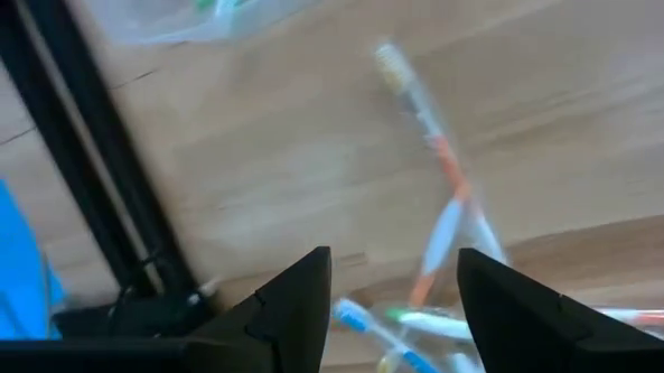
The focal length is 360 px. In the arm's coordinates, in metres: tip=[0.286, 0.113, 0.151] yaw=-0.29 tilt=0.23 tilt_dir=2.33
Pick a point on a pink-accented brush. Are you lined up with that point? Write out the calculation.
Pink-accented brush: at (451, 170)
Spot straight below the gripper: (420, 183)
Gap right in the image ≈ 0.021 m
Gap up in the image ≈ 0.009 m
Image right, in the arm's axes = (cos(yaw), sin(yaw)) = (cos(-0.29), sin(-0.29)) = (0.958, -0.286)
Image up, in the arm's axes = (-sin(yaw), cos(yaw)) = (0.286, 0.958)
Move = gap right × image right + gap up × image up = 0.021 × (0.958, -0.286) + 0.009 × (0.286, 0.958) = (0.023, 0.003) m
Goal = tip + move = (0.286, 0.113) + (0.023, 0.003) = (0.309, 0.116) m
Distance to move = √(0.023² + 0.003²) = 0.023 m
Lined up (within 0.02 m)? 0.023 ≥ 0.02, so no
